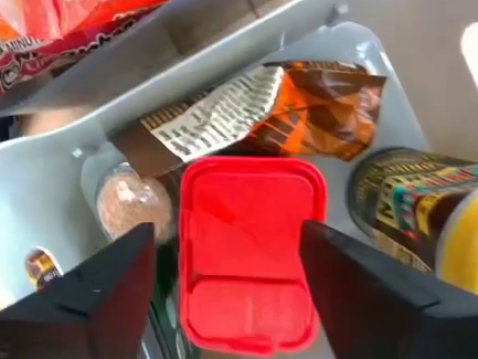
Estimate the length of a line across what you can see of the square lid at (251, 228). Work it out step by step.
Actual size ≈ 6.5 cm
Endpoints: (247, 353), (254, 158)
Apparent size = sqrt((254 - 247)^2 + (353 - 158)^2) = 195 px
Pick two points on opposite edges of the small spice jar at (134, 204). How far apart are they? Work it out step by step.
Actual size ≈ 3.0 cm
Endpoints: (97, 204), (170, 204)
Apparent size = 170 - 97 = 73 px
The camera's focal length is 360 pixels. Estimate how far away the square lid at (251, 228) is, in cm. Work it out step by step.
Depth = focal length * actual size / apparent size = 360 * 6.5 / 195 = 12.0 cm
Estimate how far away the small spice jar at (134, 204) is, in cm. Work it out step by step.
Depth = focal length * actual size / apparent size = 360 * 3.0 / 73 = 14.8 cm
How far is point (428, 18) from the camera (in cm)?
17.7
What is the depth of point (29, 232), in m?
0.150
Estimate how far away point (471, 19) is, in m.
0.176
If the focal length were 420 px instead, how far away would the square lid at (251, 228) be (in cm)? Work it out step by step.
Depth = focal length * actual size / apparent size = 420 * 6.5 / 195 = 14.0 cm
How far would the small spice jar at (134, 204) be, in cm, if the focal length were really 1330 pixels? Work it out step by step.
Depth = focal length * actual size / apparent size = 1330 * 3.0 / 73 = 54.7 cm
